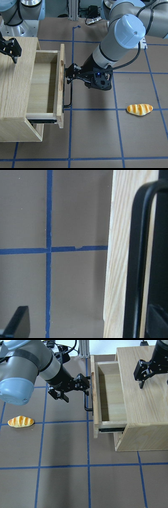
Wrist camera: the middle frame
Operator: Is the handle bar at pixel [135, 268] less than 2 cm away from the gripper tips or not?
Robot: No.
